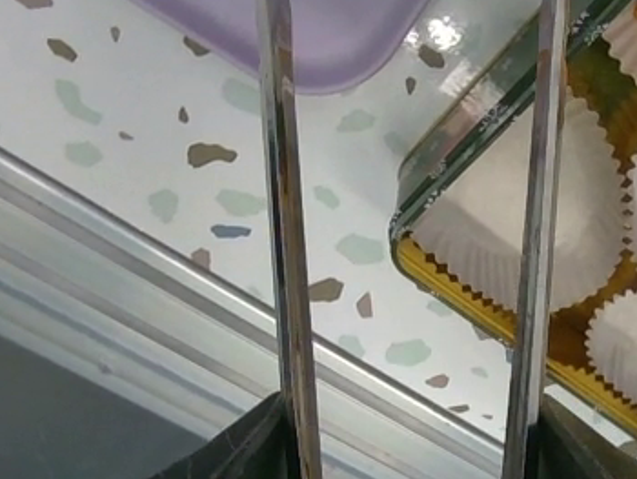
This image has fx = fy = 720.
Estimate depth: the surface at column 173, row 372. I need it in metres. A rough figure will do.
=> About 0.35 metres
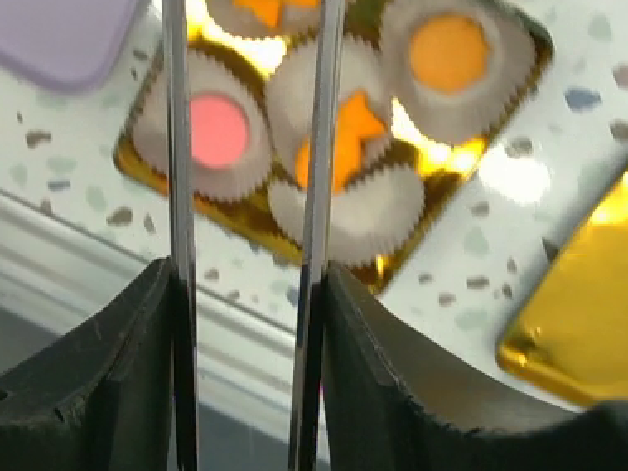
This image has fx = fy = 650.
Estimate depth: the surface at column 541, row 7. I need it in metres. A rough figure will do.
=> About 0.34 metres
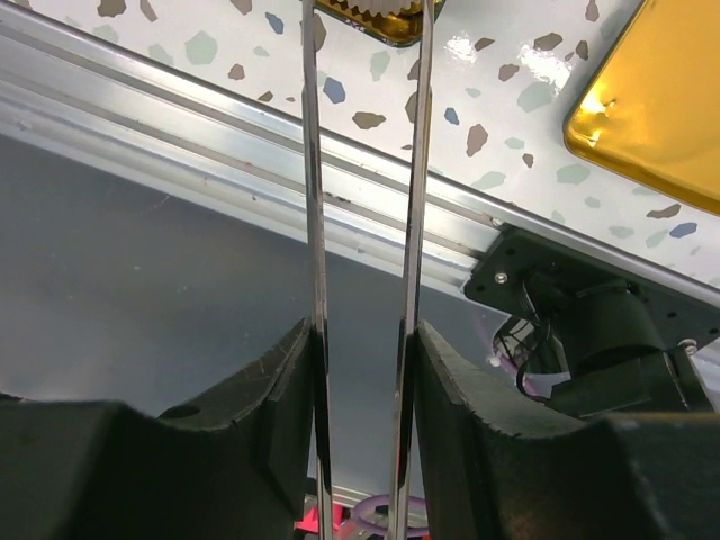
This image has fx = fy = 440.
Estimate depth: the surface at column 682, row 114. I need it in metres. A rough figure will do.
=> About 0.24 metres
